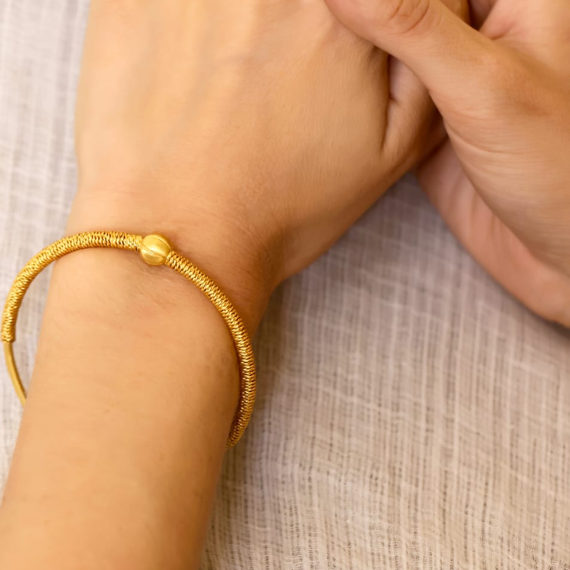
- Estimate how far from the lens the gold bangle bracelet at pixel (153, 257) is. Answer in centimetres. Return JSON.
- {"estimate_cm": 33.7}
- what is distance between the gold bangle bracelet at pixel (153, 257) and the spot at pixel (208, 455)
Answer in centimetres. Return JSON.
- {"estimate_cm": 5.3}
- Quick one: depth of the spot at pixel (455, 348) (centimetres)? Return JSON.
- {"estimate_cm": 38.8}
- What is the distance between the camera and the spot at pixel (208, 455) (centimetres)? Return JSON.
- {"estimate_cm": 32.4}
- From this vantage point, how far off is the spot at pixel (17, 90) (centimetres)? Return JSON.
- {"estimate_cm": 40.3}
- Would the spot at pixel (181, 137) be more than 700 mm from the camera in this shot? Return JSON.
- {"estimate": false}
